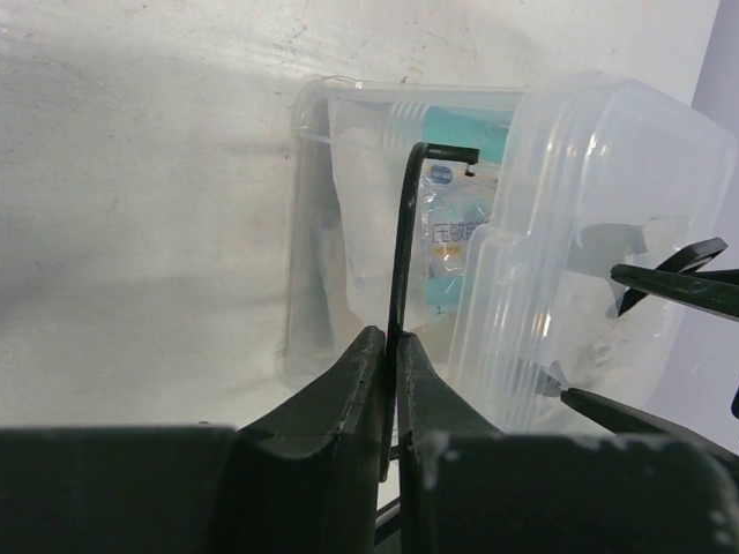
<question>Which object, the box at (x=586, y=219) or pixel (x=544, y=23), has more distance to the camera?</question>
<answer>pixel (x=544, y=23)</answer>
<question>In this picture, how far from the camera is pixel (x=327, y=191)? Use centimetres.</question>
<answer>approx. 24cm</answer>
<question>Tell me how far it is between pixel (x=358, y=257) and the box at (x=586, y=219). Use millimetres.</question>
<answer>approx. 103mm</answer>
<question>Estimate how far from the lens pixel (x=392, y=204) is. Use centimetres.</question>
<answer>approx. 21cm</answer>
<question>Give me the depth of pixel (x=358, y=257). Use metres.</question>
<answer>approx. 0.22m</answer>
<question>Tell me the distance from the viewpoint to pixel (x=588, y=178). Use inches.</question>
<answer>approx. 5in</answer>
